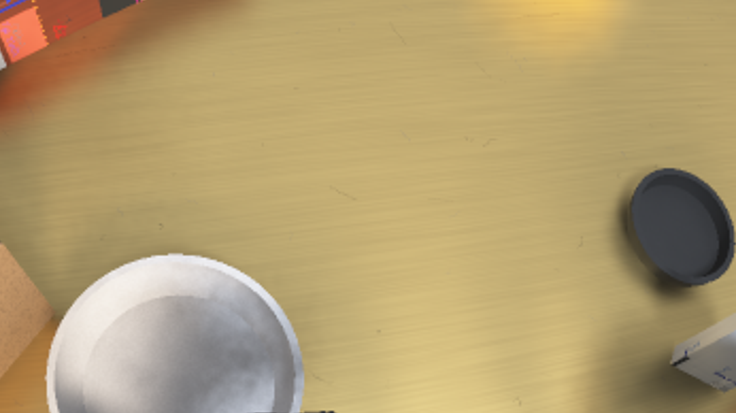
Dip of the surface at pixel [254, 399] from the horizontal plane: 0°
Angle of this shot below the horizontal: 62°
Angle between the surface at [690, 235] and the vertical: 90°
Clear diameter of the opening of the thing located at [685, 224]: 4.5 cm
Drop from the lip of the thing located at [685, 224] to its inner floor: 0.7 cm
